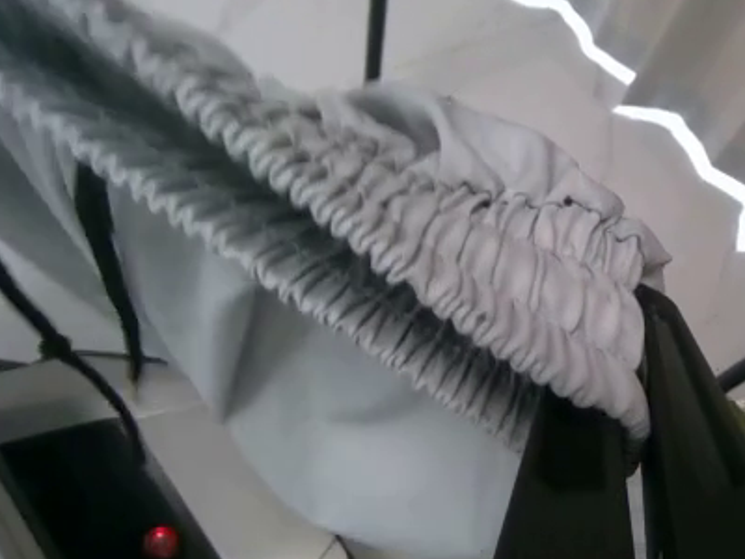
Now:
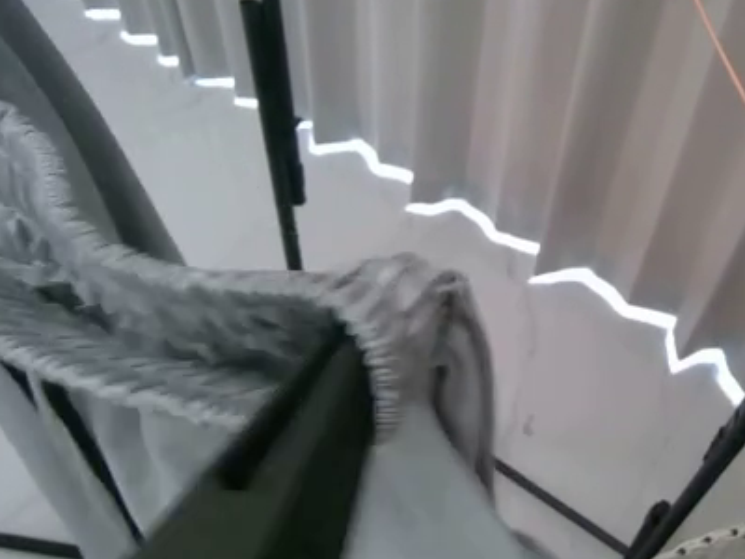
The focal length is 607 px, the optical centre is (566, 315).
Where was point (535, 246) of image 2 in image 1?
[630, 75]
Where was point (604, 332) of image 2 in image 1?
[680, 186]
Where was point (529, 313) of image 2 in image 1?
[606, 144]
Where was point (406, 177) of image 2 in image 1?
out of view
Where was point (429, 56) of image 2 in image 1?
out of view
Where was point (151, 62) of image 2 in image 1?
out of view
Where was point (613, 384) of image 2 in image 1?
[675, 243]
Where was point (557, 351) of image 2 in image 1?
[626, 191]
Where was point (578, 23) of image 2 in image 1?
out of view
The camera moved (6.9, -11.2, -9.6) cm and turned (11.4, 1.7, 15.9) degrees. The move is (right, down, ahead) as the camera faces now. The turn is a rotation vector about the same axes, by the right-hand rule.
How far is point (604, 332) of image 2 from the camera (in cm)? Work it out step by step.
Match in image 1: (680, 186)
Lens distortion: small
With the camera's turn undone = (680, 186) rotated by (-11.4, -1.7, -15.9) degrees = (637, 285)
Parallax in y = 285 − 332 = -47 px
Pixels from centre = 285 − 315 = -30 px
Depth = (focal length × move down − pixels from centre × move ahead) ÷ parallax = (607 × (-11.2) − (-30) × (-9.6)) ÷ (-47) = (-6798.4 − 288) ÷ (-47) = -7086.4 ÷ (-47) = 150.8 cm
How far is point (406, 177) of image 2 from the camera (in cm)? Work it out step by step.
Match in image 1: out of view, so can't triangulate
Estimated depth ≈ 172.6 cm
